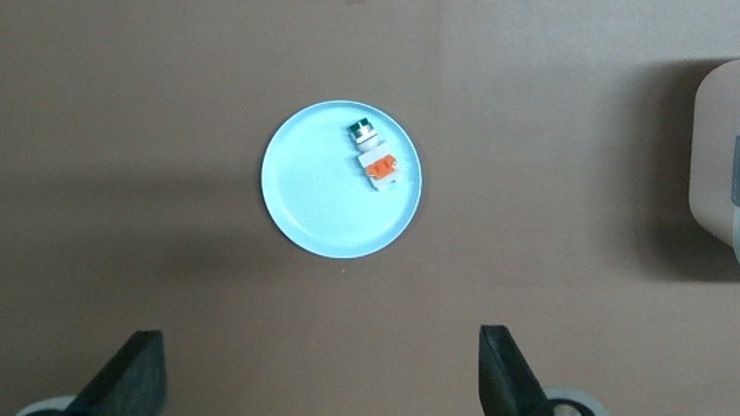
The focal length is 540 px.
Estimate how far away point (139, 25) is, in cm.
61.9
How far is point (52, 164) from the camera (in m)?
0.65
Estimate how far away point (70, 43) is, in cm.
62.6
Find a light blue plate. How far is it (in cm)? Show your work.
Position in the image: (320, 196)
Edge pixels: (261, 179), (421, 179)
Size in the image = 421 - 261 = 160 px
True size ≈ 18.4 cm
Depth = focal length · true size / size in the image = 540 · 18.4 / 160 = 62.1 cm
